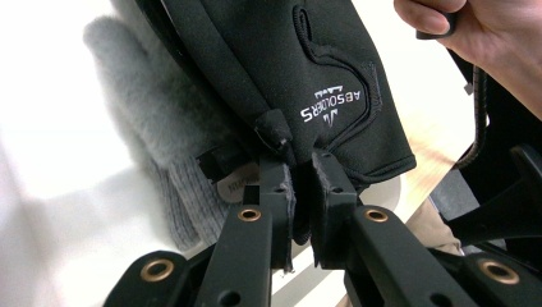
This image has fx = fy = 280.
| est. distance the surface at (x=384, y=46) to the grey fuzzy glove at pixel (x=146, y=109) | 41.7 centimetres |
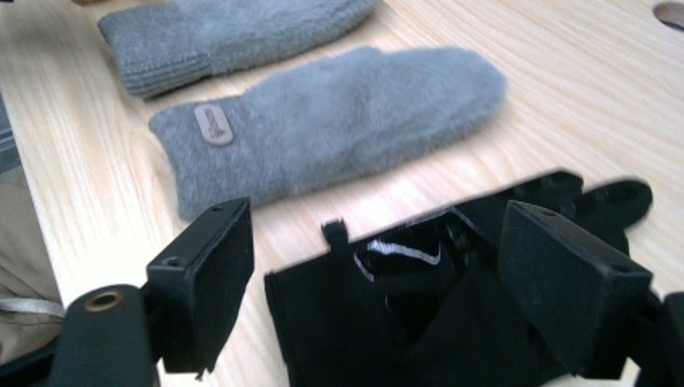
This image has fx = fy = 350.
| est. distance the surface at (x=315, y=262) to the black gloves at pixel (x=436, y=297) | 6.4 centimetres |
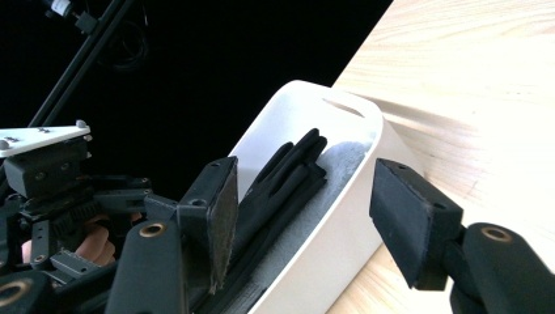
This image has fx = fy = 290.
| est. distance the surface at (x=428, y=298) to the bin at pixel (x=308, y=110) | 24.0 centimetres |
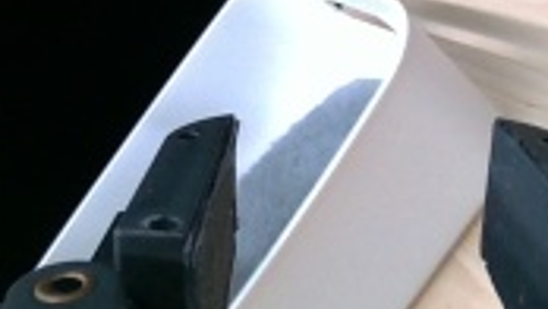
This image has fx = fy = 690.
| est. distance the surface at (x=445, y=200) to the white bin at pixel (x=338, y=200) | 6.1 centimetres |
